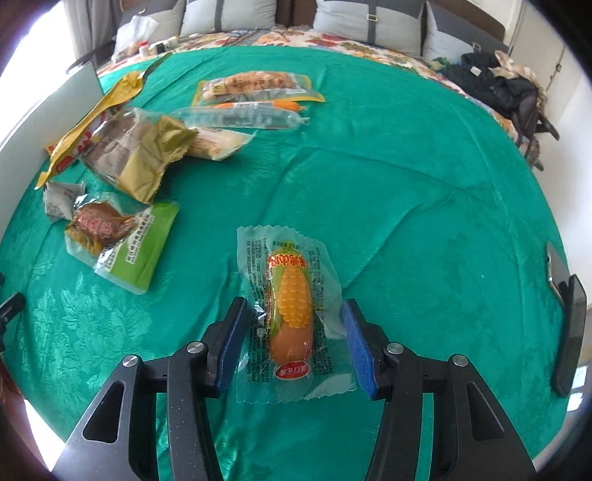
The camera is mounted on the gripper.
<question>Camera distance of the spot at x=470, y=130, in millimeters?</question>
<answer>The depth is 270 mm.</answer>
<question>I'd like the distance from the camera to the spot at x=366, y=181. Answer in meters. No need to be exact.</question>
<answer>0.18 m.</answer>
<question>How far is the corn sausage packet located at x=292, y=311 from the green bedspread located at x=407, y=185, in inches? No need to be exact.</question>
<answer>6 in or so.</answer>
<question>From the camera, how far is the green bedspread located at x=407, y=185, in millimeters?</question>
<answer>Estimated at 182 mm.</answer>
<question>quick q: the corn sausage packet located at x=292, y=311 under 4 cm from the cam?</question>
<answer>No</answer>
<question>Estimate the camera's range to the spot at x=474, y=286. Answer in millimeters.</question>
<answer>The camera is 140 mm from the spot at x=474, y=286.</answer>
